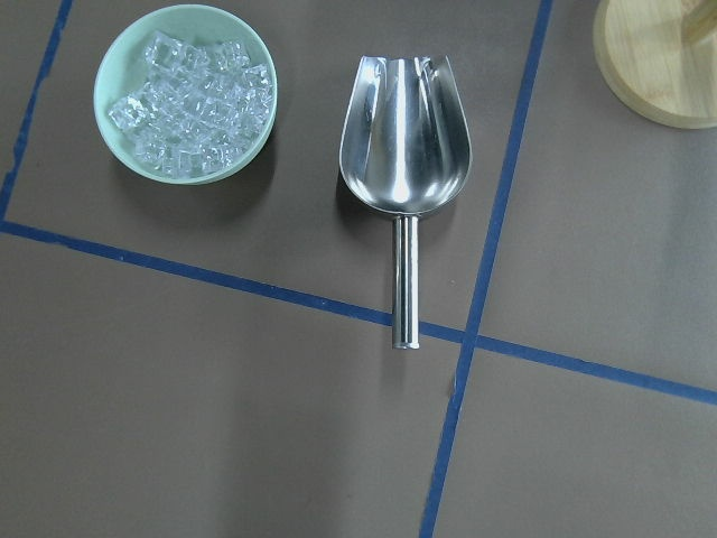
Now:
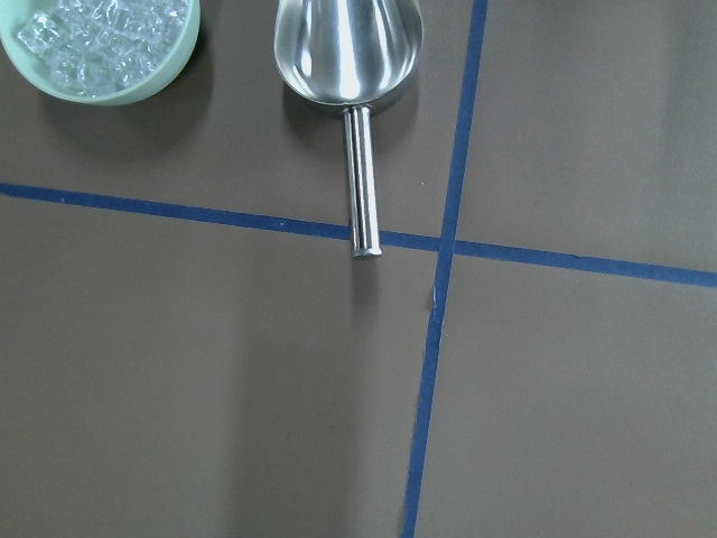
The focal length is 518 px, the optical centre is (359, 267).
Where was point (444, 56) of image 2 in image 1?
[481, 173]
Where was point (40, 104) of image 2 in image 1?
[112, 167]
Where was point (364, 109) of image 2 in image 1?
[414, 218]
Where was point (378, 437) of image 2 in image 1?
[392, 509]
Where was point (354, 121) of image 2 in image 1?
[404, 228]
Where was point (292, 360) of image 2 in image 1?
[320, 429]
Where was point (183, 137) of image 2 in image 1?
[241, 215]
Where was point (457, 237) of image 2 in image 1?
[480, 332]
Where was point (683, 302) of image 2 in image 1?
[671, 411]
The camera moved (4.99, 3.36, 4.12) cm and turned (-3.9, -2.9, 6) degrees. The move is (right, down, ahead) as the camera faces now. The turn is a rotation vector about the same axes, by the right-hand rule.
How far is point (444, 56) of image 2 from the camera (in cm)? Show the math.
In image 1: (481, 173)
Lens distortion: small
With the camera's turn undone = (481, 173) rotated by (3.9, 2.9, -6) degrees = (498, 121)
Parallax in y = 121 - 56 = 65 px
Pixels from centre = 121 - 267 = -146 px
Depth = (focal length * move down - pixels from centre * move ahead) / parallax = (518 * 3.36 - (-146) * 4.12) / 65 = (1740.48 - (-601.52)) / 65 = 2342 / 65 = 36.0 cm
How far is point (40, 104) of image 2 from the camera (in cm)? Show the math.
In image 1: (112, 167)
Lens distortion: small
With the camera's turn undone = (112, 167) rotated by (3.9, 2.9, -6) degrees = (130, 158)
Parallax in x = 130 - 40 = 90 px
Pixels from centre = 130 - 359 = -229 px
Depth = (focal length * move right - pixels from centre * move ahead) / parallax = (518 * 4.99 - (-229) * 4.12) / 90 = (2584.82 - (-943.48)) / 90 = 3528.3 / 90 = 39.2 cm
